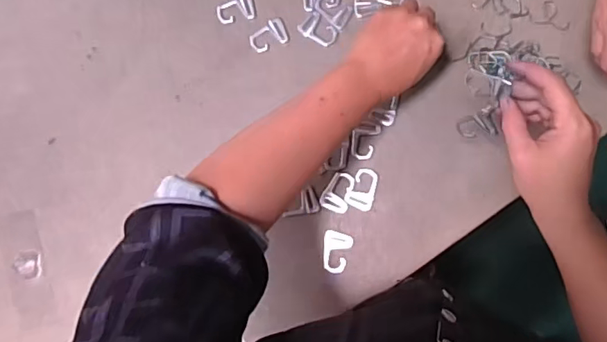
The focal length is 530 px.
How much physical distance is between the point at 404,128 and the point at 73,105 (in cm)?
38.2

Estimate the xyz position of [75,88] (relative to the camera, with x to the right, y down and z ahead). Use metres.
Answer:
(-0.259, -0.094, 0.654)

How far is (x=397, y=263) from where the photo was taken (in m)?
0.561

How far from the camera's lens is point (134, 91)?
640 millimetres

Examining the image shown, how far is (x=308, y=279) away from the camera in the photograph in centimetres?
57.7

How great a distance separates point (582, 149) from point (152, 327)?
1.024 ft

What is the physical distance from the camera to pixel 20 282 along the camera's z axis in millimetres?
633

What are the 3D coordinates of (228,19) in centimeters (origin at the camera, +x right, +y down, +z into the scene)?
(-8.3, -17.1, 62.5)

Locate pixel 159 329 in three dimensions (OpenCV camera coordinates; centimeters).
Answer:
(-7.8, 8.7, 29.9)

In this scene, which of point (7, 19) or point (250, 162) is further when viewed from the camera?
point (7, 19)

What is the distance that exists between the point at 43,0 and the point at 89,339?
1.632 feet

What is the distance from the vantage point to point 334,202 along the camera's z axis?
57.9 cm

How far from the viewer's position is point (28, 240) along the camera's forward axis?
0.638 meters

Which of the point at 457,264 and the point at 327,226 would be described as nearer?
the point at 327,226

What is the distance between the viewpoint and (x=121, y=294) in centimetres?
32.2

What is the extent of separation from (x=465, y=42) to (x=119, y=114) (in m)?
0.399

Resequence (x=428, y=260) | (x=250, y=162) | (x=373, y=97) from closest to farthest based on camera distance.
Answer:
(x=250, y=162) → (x=373, y=97) → (x=428, y=260)

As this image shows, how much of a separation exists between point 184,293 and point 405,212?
0.300 metres

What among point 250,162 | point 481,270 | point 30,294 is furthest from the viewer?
point 481,270

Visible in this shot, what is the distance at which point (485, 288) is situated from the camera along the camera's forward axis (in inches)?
52.06

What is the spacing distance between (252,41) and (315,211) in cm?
20.5

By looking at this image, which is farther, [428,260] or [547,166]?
[428,260]

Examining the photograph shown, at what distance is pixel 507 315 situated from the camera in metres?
1.292
